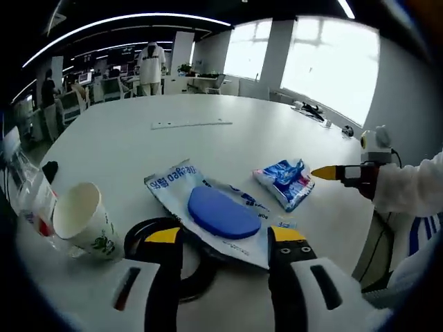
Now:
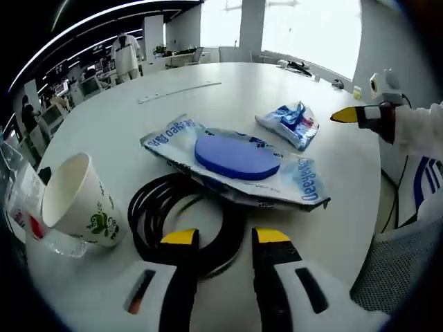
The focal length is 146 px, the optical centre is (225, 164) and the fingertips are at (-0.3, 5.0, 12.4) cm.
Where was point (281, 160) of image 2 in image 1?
[264, 222]
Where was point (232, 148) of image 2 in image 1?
[221, 204]
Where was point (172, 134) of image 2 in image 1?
[173, 179]
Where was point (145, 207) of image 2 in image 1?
[139, 239]
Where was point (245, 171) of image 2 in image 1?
[225, 231]
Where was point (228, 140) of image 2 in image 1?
[221, 193]
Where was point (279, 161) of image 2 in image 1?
[261, 223]
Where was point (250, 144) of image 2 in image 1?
[241, 201]
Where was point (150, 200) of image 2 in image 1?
[144, 235]
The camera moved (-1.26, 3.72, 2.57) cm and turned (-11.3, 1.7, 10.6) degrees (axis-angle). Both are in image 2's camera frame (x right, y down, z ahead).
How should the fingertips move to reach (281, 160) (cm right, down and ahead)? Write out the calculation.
In image 1: (264, 222)
Lens distortion: too large to triangulate
Depth ≈ 18.1 cm
Right of the camera ≈ 7.3 cm
Down from the camera ≈ -0.5 cm
Offset = (right, down, depth) − fingertips = (7.3, -0.5, 18.1) − (-0.3, 5.0, 12.4) = (7.6, -5.5, 5.7) cm
Would closing now pinch that exact spot? no
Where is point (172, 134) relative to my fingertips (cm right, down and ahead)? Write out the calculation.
In image 1: (173, 179)
Lens distortion: too large to triangulate
Depth ≈ 18.7 cm
Right of the camera ≈ -7.1 cm
Down from the camera ≈ -4.1 cm
Offset = (right, down, depth) − fingertips = (-7.1, -4.1, 18.7) − (-0.3, 5.0, 12.4) = (-6.8, -9.1, 6.3) cm
Would closing now pinch that exact spot? no
